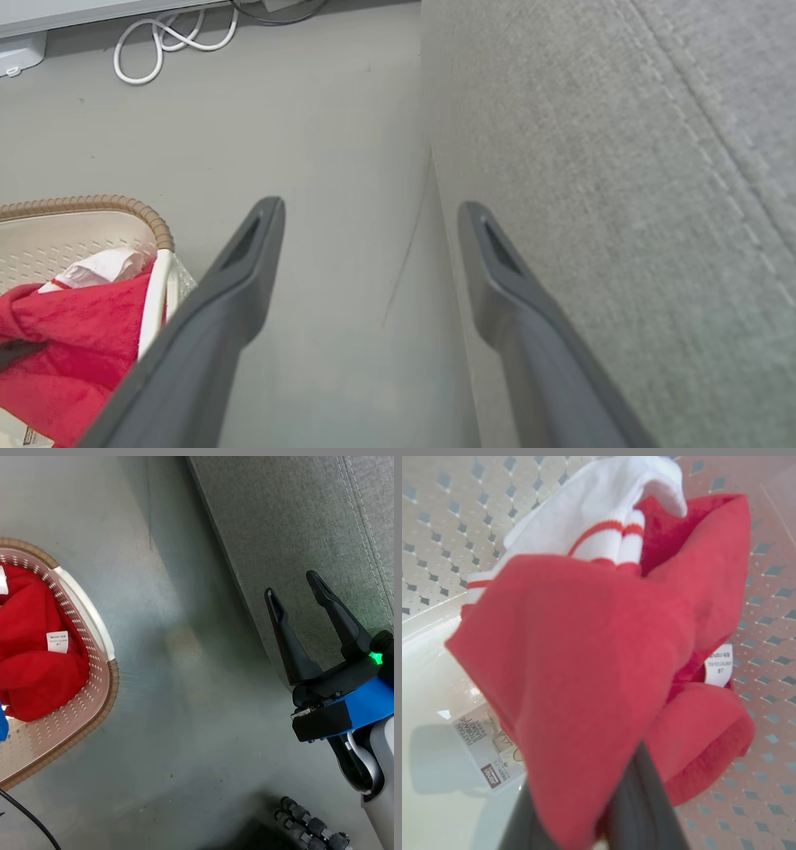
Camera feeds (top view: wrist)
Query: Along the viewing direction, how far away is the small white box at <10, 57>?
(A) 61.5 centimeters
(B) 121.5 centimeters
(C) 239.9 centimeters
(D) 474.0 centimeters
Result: A
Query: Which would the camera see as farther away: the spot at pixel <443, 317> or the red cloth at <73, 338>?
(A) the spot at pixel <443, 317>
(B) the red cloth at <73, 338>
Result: A
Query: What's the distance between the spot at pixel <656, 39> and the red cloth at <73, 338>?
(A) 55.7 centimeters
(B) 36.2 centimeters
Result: B
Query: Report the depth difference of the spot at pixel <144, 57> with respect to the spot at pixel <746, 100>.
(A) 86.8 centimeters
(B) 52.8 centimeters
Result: B
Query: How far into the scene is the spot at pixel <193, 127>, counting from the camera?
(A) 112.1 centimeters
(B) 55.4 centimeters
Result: B
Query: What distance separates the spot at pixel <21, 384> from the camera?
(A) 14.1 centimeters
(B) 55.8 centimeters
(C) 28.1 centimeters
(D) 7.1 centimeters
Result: C
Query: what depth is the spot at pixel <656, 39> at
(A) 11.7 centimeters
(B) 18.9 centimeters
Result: A
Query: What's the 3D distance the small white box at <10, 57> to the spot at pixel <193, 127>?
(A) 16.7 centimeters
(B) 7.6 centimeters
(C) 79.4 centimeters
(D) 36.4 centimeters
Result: D
